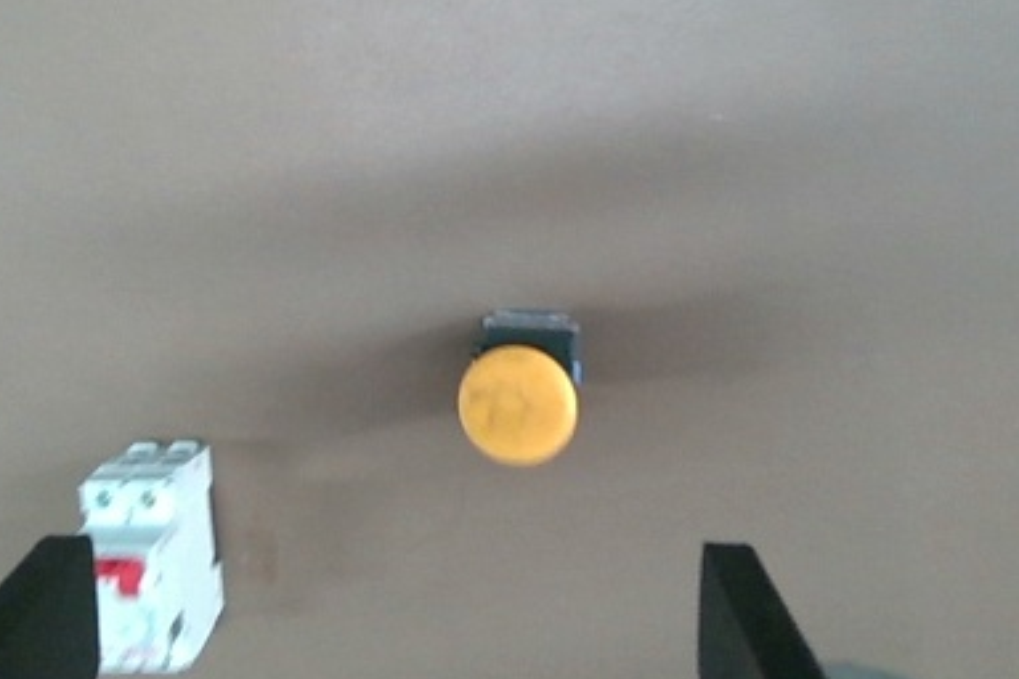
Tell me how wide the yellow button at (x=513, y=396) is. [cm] 3.8 centimeters
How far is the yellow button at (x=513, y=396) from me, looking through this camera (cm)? 33.8 centimeters
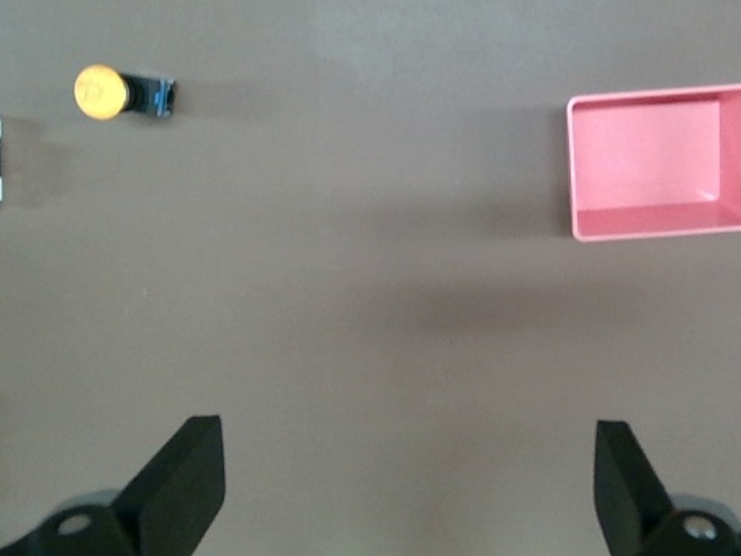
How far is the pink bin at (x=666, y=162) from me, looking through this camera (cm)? 53.5 centimeters
